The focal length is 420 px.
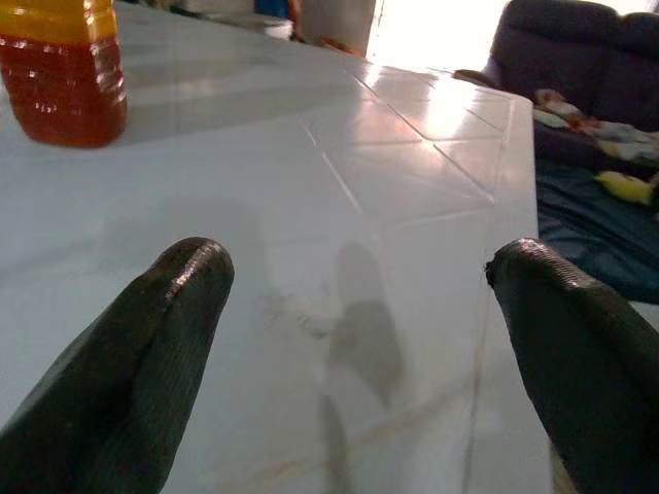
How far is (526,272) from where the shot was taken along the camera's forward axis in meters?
0.088

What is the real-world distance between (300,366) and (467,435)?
2.57 inches

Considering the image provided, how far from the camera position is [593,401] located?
67 millimetres

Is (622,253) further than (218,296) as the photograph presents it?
Yes

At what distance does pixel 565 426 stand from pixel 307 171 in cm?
24.7

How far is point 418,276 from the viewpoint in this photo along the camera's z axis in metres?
0.219

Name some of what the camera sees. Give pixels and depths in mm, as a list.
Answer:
- juice bottle (62, 72): 240 mm

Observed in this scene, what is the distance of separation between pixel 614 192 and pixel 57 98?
120.4cm

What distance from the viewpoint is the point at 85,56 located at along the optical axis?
0.241m

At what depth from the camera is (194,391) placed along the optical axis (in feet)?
0.270

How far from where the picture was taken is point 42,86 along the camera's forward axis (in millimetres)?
242

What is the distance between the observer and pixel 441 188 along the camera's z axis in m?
0.317

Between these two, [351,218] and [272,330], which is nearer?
[272,330]

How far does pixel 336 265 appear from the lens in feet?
0.706

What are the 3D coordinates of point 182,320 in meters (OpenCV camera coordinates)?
(-0.026, 0.014, 0.074)

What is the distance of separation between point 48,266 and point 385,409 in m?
0.153

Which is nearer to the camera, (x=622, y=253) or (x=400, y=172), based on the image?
(x=400, y=172)

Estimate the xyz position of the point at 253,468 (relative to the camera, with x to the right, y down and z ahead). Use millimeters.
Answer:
(-23, 69, 126)
